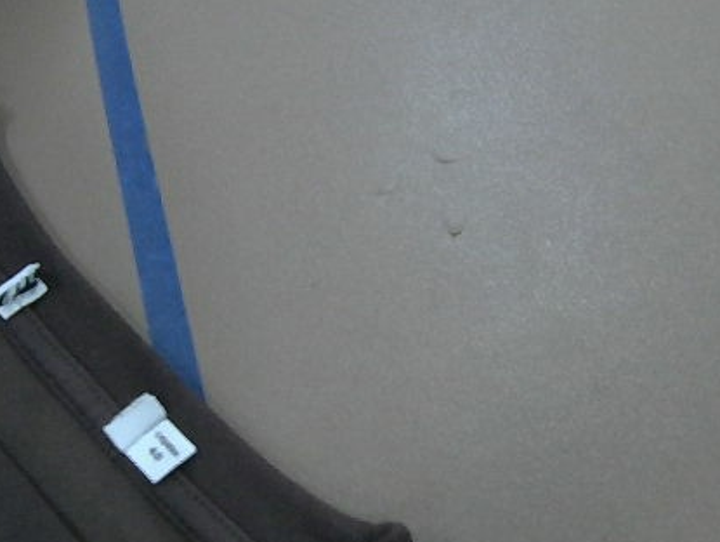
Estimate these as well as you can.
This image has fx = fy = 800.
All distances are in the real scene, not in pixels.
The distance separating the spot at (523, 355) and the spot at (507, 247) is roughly 3 centimetres.
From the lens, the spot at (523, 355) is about 19 centimetres away.
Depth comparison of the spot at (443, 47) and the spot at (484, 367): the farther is the spot at (443, 47).
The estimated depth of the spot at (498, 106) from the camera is 22 centimetres.
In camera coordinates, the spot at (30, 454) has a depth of 18 centimetres.
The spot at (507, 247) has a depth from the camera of 20 centimetres.
